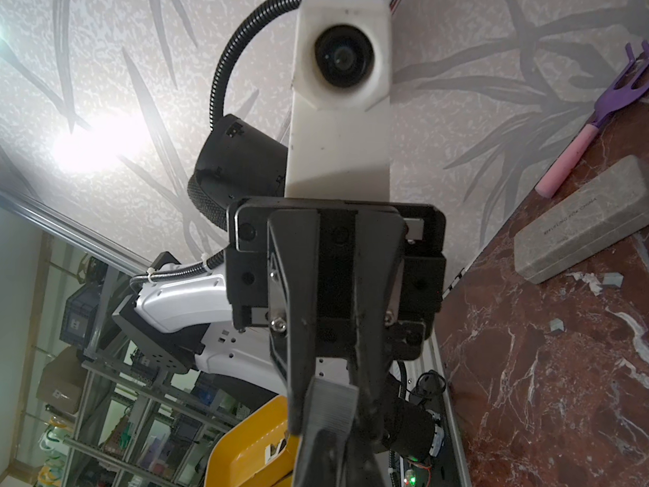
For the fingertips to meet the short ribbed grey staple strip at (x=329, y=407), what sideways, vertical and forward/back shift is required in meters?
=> The move is 0.001 m left, 0.014 m up and 0.000 m back.
